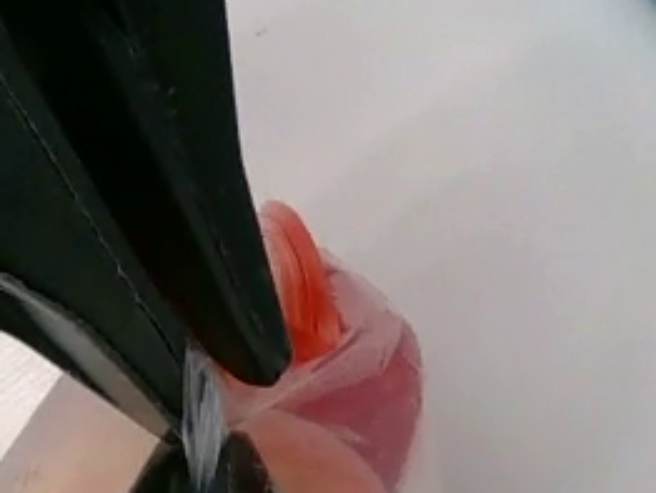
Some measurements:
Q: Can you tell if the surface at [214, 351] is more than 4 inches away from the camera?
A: yes
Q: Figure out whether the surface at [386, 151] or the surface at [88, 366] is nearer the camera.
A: the surface at [88, 366]
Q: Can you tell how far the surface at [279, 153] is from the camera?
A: 16.7 inches
